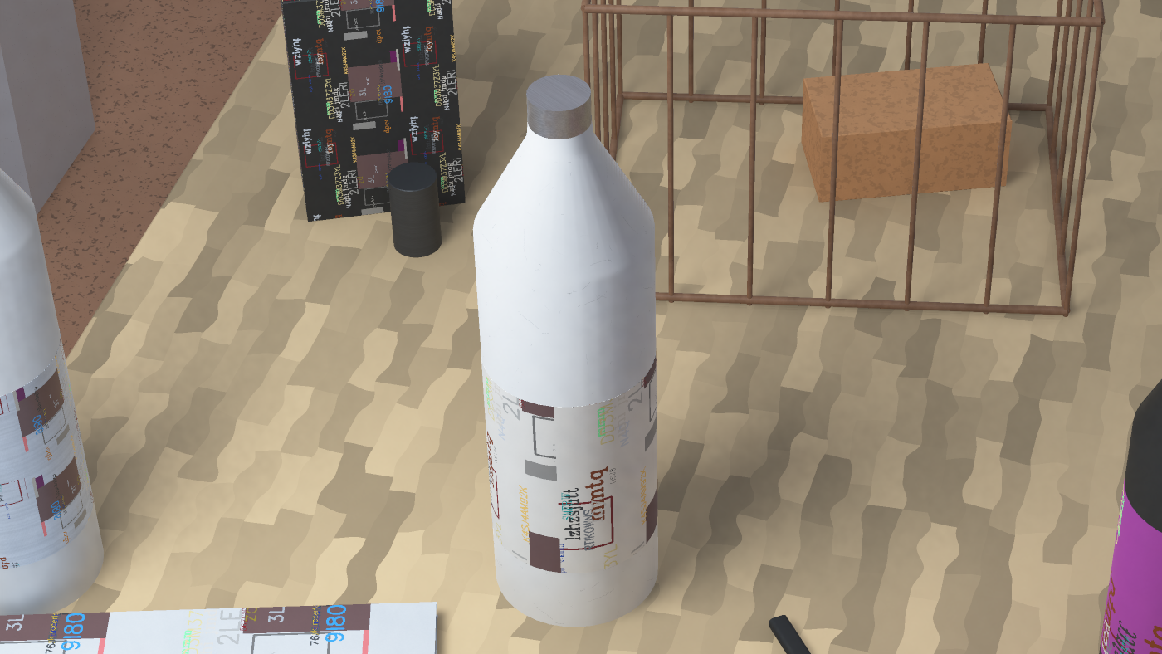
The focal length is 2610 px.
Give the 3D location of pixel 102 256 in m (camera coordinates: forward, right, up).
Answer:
(2.710, -0.497, 0.074)

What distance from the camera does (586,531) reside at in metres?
1.332

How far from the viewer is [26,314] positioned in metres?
1.281

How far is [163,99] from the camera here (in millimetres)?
2928

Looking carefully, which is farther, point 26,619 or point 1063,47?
point 1063,47

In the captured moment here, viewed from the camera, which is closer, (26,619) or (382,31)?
(26,619)

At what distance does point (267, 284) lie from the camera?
1606mm

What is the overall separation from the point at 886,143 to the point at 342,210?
345 mm

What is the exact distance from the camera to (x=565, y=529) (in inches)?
52.38

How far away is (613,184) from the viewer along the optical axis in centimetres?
123.2

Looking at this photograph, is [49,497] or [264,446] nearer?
[49,497]

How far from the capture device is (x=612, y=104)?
5.531 ft

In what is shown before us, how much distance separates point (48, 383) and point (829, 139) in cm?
54.3

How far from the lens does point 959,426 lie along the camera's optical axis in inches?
58.65

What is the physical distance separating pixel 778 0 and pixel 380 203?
1.175ft

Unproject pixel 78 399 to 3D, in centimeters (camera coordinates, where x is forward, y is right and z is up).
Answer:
(152.8, -29.4, -4.3)

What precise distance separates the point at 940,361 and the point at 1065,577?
0.608 ft
